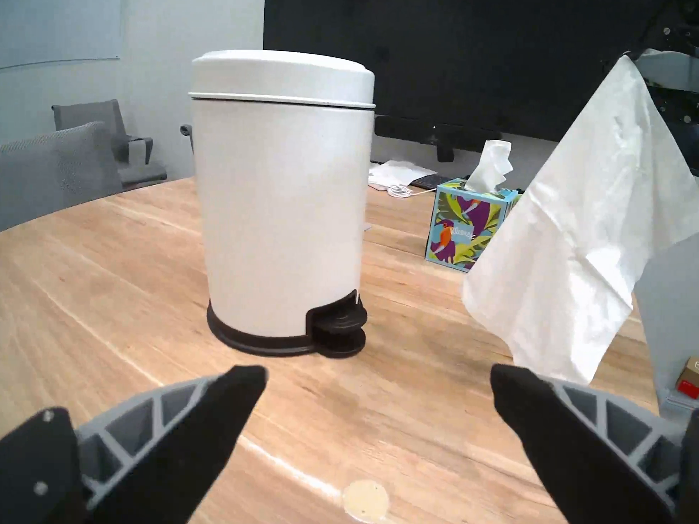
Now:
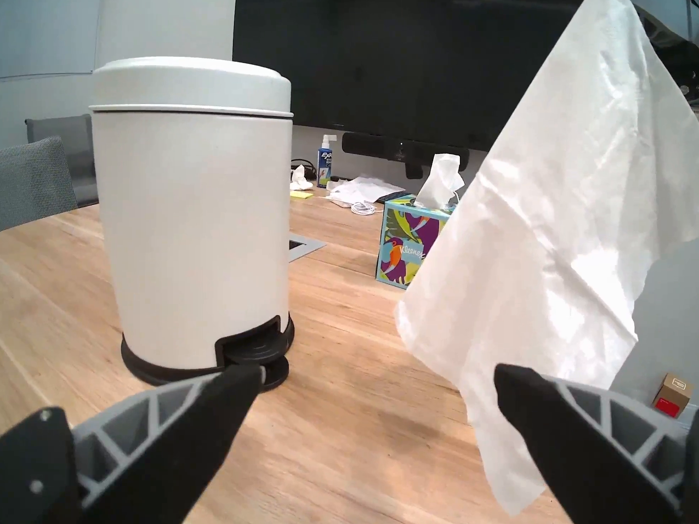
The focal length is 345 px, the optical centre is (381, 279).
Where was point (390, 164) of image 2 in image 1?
[422, 148]
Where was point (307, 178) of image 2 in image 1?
hidden
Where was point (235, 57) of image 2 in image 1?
[266, 41]
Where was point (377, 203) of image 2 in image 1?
[412, 186]
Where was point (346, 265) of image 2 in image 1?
[394, 246]
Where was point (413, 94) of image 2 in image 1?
[447, 78]
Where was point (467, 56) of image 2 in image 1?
[501, 40]
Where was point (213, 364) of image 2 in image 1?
[303, 332]
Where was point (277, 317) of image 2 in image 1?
[355, 291]
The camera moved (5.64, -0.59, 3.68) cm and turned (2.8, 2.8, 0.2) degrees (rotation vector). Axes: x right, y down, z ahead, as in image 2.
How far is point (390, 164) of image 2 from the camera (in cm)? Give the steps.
Match in image 1: (422, 148)
Lens distortion: small
Without the rotation = (422, 148) rotated by (-2.8, -2.8, -0.2) degrees = (404, 167)
Parallax in x = 404 − 390 = 14 px
Pixels from centre = 404 − 381 = 23 px
Depth = (focal length × move right − pixels from centre × move ahead) ÷ parallax = (345 × 5.64 − 23 × 3.68) ÷ 14 = (1945.8 − 84.64) ÷ 14 = 1861.16 ÷ 14 = 132.9 cm
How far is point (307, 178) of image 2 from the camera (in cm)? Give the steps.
Match in image 1: hidden, so can't triangulate
Depth by eye ≈ 136.3 cm
